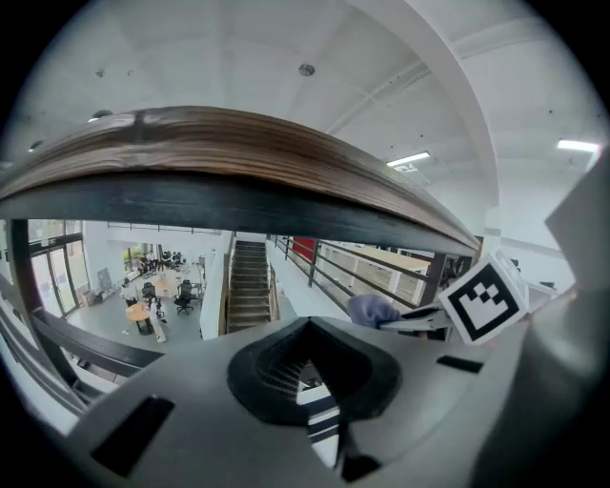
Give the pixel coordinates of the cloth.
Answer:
(373, 308)

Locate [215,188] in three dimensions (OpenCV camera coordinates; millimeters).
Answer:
(-146, -92, 198)

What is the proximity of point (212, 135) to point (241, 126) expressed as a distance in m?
0.058

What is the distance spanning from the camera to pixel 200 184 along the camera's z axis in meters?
0.196

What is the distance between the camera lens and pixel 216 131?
19.5cm

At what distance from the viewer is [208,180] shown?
0.197m

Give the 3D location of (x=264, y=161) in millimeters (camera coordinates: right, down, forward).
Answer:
(-67, -130, 199)

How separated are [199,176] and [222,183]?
51 millimetres

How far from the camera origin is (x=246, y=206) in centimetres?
20.2

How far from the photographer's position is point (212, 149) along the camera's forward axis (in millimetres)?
194

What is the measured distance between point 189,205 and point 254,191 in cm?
11.8

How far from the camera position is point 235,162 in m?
0.197

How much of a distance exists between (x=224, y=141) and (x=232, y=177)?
7.8cm

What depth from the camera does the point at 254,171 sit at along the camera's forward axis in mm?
198

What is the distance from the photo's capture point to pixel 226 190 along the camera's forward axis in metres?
0.199
